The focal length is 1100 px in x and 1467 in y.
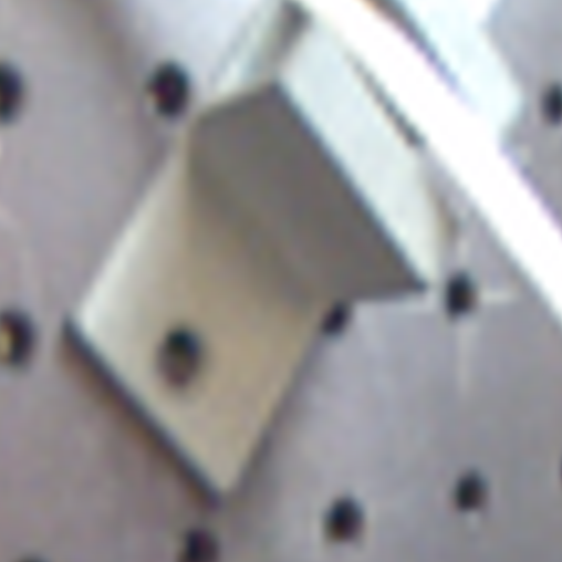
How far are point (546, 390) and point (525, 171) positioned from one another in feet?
0.096

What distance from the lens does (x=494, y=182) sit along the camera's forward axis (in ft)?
0.444

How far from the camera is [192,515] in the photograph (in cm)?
15.5

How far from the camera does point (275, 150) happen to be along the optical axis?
0.471 feet

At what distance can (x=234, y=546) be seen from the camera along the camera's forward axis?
0.158 m

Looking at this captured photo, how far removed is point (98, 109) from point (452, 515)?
3.00 inches

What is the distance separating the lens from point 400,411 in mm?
173

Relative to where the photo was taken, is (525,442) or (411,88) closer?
(411,88)

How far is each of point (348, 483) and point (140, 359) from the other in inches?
1.53

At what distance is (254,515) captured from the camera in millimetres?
160

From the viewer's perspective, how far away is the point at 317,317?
16.3cm

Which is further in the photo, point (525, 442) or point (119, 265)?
point (525, 442)

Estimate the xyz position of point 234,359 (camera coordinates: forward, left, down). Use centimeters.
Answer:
(15.6, 0.7, 0.8)

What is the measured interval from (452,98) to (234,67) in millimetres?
36

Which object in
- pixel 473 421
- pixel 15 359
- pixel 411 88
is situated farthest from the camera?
pixel 473 421

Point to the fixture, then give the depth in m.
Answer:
(254,192), 0.154 m

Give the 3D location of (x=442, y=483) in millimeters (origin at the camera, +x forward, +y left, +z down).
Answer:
(177, -26, 25)

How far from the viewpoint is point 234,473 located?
0.154 m
